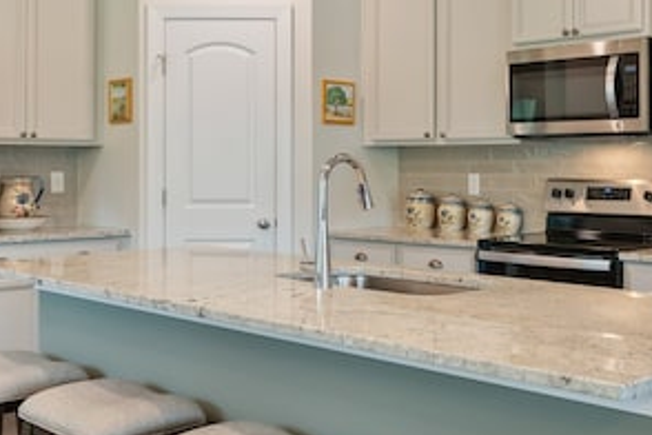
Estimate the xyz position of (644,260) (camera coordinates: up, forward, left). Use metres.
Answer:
(-0.17, 3.66, -1.26)

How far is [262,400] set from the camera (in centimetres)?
260

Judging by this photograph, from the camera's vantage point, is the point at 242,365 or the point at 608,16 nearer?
the point at 242,365

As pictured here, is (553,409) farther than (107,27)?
No

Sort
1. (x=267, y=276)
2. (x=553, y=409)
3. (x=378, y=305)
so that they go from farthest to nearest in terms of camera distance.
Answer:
(x=267, y=276) > (x=378, y=305) > (x=553, y=409)

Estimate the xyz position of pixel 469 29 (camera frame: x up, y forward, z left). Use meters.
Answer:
(0.95, 4.70, -0.73)

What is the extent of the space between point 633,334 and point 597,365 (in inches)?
12.7

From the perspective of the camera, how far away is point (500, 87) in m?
4.57

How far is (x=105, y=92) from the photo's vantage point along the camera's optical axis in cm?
531

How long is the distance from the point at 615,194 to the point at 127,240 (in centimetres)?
256

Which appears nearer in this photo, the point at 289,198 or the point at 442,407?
the point at 442,407

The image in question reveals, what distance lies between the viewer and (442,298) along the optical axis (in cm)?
241

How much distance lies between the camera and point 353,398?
2.33m

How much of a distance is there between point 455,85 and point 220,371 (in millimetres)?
2512

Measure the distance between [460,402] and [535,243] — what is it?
225 cm

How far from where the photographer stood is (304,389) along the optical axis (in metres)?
2.47

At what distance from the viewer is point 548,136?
168 inches

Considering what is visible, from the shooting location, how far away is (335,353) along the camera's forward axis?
2376 mm

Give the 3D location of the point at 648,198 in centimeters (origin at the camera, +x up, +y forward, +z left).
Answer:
(8, 421, -147)

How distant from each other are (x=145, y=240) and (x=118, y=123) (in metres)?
0.67

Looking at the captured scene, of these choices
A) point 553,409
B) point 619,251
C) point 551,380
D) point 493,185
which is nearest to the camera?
point 551,380

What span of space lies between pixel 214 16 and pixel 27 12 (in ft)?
3.19

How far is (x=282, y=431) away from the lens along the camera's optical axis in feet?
7.89
